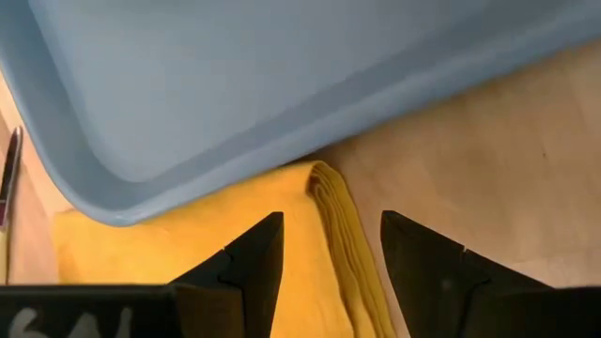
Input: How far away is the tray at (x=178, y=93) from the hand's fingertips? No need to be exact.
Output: 0.11 m
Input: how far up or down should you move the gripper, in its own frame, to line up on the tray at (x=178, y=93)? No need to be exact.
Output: up by 0.04 m
